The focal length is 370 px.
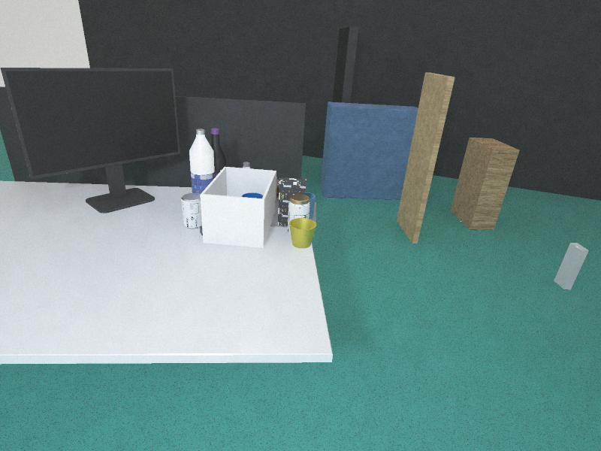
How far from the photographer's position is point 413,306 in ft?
7.23

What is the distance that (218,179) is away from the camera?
1316 mm

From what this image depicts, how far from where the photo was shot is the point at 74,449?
1.33 meters

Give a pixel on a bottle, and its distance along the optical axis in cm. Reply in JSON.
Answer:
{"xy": [201, 162], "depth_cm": 134.5}

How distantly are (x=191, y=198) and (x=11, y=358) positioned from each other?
666mm

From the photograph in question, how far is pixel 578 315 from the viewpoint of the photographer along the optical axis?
2.22 meters

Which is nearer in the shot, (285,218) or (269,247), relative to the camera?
(269,247)

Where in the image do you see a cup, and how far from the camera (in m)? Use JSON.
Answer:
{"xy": [302, 235], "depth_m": 1.196}

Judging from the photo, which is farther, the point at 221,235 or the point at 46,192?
the point at 46,192

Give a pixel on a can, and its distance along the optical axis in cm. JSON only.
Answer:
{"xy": [191, 210], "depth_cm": 127.4}

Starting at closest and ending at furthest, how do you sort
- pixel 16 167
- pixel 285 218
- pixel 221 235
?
1. pixel 221 235
2. pixel 285 218
3. pixel 16 167

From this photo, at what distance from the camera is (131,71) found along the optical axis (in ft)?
4.44

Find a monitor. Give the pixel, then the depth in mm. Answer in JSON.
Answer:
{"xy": [94, 123], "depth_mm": 1318}

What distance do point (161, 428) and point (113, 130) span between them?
1.15m

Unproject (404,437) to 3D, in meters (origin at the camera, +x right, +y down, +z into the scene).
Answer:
(0.409, 0.832, 1.450)

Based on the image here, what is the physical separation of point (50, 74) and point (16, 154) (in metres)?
0.84

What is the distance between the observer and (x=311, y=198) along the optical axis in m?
1.40

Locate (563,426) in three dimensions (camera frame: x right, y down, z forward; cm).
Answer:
(109.7, 83.7, 153.5)

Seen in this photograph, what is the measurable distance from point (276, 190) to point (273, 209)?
16.8 centimetres

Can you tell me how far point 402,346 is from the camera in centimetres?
189.4

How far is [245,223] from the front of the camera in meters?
1.18
